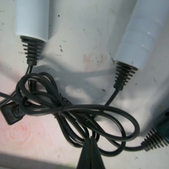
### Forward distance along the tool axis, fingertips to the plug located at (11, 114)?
1.3 in

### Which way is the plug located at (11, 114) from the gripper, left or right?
left

